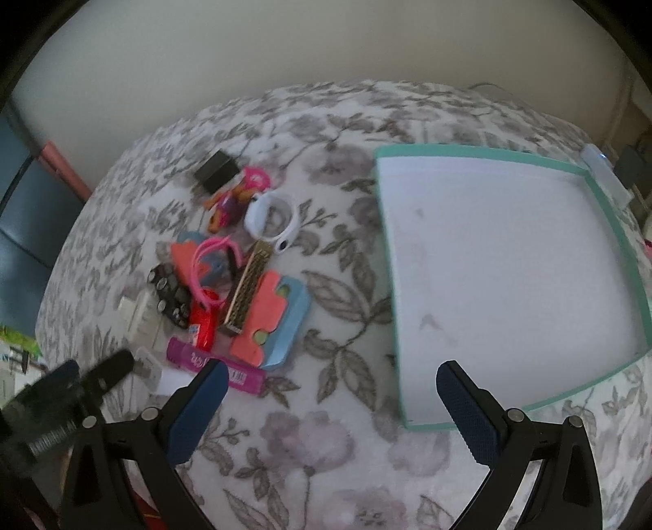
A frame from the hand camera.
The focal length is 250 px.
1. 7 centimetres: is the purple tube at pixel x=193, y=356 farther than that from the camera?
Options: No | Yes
Yes
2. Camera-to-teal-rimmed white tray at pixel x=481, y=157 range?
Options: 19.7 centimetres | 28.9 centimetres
19.7 centimetres
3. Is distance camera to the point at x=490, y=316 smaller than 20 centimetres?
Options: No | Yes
Yes
